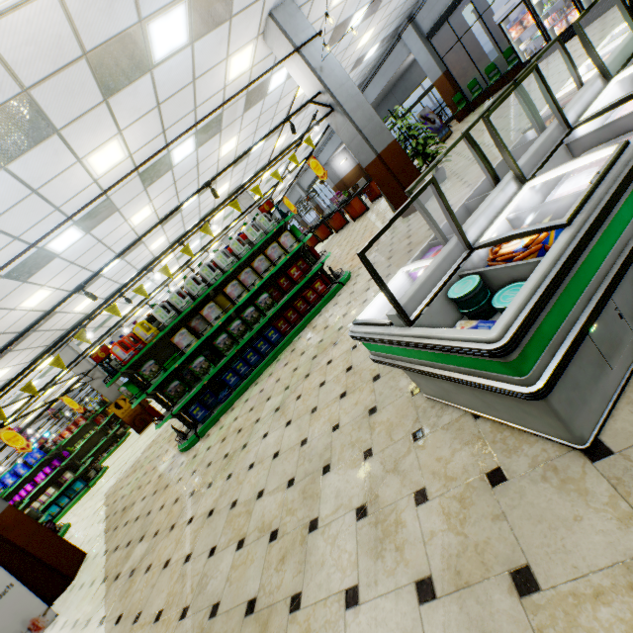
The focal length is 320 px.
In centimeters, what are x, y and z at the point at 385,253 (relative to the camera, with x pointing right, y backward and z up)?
(144, -663, 132)

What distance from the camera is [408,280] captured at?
244cm

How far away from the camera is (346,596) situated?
1690mm

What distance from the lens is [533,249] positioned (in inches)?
57.1

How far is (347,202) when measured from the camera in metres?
14.8

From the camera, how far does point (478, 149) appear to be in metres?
1.99

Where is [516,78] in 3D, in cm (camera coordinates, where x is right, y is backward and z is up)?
(134, -212, 159)

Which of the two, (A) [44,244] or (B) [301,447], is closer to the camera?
(B) [301,447]

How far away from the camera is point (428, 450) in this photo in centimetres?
203

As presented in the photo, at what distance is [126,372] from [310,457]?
14.4ft

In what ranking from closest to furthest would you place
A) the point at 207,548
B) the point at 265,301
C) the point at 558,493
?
1. the point at 558,493
2. the point at 207,548
3. the point at 265,301

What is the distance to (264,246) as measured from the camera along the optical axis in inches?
279

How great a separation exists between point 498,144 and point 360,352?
8.25 feet

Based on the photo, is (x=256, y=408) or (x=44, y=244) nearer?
(x=256, y=408)

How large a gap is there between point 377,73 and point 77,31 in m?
17.6

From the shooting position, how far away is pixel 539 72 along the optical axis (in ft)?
6.51

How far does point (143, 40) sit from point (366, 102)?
4.37m

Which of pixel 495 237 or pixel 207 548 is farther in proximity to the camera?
pixel 207 548

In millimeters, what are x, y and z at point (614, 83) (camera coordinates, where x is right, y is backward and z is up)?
(2105, -2234, 1644)

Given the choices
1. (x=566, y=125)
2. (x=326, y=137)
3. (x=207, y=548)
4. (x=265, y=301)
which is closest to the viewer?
(x=566, y=125)

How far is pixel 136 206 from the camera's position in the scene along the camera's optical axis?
869 cm

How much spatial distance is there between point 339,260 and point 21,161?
749 centimetres

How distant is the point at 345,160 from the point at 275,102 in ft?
61.1
